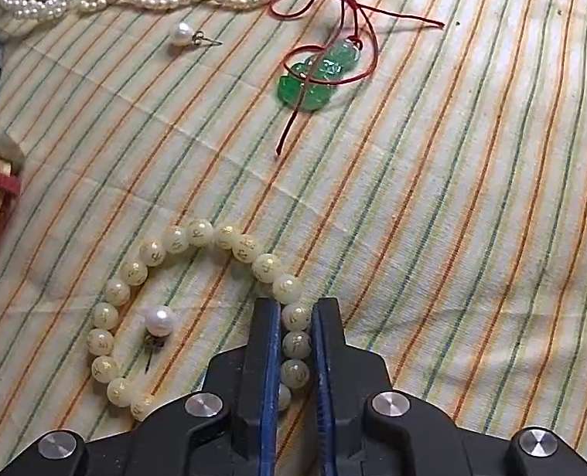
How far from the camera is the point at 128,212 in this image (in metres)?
0.137

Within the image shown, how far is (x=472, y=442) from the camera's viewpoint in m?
0.075

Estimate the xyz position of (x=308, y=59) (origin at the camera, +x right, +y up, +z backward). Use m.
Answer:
(0.005, 0.059, -0.150)

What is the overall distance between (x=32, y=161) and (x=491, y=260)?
0.495 ft

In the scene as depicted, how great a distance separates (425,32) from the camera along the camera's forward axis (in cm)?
15.4

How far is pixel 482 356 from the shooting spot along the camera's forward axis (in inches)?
4.66

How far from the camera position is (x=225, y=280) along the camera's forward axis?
0.129m

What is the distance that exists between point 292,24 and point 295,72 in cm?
2.4

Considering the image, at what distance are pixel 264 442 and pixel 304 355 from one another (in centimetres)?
4.6

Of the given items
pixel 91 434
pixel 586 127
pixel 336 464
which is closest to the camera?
pixel 336 464

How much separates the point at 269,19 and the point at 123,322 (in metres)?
0.115

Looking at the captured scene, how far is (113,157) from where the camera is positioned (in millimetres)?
143

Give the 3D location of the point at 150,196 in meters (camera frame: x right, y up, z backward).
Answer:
(-0.043, 0.012, -0.138)

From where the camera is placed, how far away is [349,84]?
0.147 m

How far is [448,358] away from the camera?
0.119 meters

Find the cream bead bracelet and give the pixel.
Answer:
(182, 248)

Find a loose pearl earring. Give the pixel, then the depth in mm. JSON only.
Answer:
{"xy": [156, 319], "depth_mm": 125}

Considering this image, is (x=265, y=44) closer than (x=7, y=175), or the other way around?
(x=7, y=175)

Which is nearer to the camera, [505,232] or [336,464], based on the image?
[336,464]
